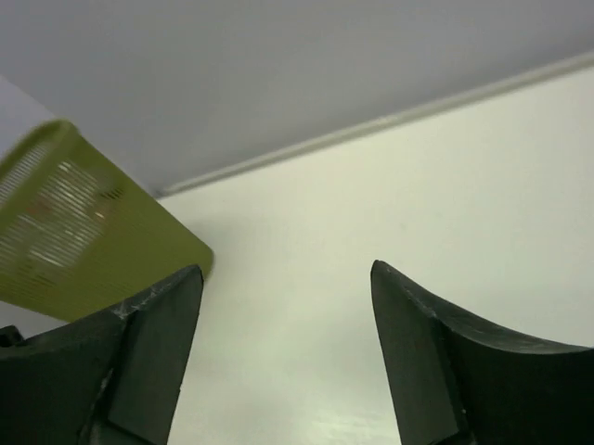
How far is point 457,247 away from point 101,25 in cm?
63.5

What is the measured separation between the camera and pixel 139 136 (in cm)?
79.4

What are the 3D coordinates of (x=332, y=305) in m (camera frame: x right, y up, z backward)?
(0.041, -0.098, -0.448)

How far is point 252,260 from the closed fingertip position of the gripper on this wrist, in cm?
43.3

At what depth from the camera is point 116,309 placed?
9.8cm

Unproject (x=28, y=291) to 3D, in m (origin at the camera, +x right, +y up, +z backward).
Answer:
(-0.309, -0.076, -0.415)

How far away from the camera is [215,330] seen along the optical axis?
1.747 ft

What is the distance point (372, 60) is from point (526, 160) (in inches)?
9.98

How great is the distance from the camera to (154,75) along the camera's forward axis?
0.650m

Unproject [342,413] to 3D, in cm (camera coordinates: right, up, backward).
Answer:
(4.4, -19.0, -36.7)

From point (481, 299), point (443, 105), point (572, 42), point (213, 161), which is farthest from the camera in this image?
point (213, 161)

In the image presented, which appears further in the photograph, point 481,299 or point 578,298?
point 481,299

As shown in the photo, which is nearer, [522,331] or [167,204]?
[522,331]

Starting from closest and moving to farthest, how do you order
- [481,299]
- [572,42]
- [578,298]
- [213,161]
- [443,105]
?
[578,298] → [481,299] → [572,42] → [443,105] → [213,161]

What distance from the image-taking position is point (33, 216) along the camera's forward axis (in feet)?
1.297

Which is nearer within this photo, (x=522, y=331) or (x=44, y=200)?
(x=522, y=331)

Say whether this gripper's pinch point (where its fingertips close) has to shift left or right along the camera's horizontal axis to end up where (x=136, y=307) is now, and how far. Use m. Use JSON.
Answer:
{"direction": "left", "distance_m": 0.038}

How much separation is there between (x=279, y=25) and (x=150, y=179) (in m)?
0.552

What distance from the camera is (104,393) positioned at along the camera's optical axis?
0.254ft

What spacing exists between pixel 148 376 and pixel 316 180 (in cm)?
52.8

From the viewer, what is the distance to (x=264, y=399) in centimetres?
42.4

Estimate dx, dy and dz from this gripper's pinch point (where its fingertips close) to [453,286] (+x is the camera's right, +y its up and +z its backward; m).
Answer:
(0.167, -0.044, -0.233)

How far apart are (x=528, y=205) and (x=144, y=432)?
41.5cm

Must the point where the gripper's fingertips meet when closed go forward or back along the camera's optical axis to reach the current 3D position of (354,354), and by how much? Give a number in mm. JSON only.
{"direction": "forward", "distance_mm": 248}

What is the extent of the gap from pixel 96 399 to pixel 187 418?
1.500 feet

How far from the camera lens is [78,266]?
0.442 metres

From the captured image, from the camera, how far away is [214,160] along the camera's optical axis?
2.635 feet
